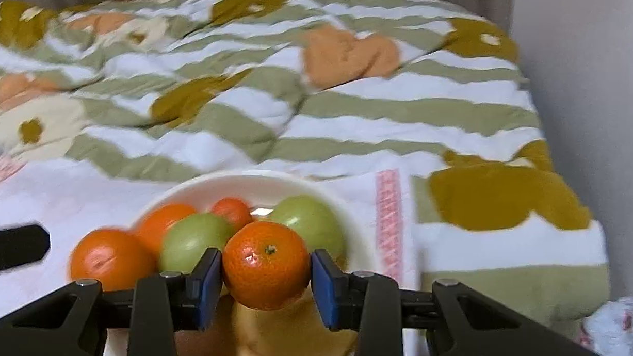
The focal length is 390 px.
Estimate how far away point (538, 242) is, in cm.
34.4
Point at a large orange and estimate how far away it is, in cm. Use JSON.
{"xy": [265, 257], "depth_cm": 12.7}
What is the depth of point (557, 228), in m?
0.343
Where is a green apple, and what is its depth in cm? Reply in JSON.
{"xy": [188, 239], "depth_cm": 22.0}
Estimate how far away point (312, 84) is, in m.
0.752
